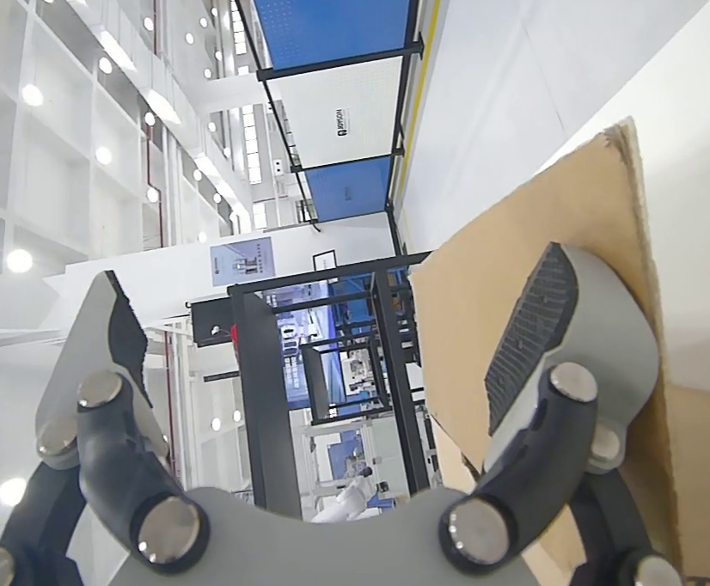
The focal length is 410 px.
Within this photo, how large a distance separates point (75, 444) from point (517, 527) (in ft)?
0.25

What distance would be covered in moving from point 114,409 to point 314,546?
0.04m

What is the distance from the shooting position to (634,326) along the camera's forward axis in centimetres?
8.2

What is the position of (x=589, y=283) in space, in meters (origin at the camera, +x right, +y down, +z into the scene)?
(0.047, -0.002, 0.085)

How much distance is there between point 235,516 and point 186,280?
4.37 metres

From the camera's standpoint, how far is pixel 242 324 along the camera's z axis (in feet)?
3.00

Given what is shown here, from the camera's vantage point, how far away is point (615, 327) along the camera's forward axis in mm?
82

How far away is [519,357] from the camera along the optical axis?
9.7 cm

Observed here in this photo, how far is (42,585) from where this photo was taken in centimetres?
7.0

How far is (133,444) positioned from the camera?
2.98 inches

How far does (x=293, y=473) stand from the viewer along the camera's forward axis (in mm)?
1093

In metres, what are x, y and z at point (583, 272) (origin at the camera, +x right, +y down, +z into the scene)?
(0.047, -0.004, 0.087)

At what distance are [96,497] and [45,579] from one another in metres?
0.02

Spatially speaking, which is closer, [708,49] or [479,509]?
[479,509]

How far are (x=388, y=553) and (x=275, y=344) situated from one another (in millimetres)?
1086

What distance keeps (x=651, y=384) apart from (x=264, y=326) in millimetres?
1005

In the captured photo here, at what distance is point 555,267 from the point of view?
94 millimetres

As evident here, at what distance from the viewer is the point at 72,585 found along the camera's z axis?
0.07 meters

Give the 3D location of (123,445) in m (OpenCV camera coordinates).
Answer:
(-0.040, 0.026, 0.075)

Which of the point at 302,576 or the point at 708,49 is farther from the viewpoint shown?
the point at 708,49
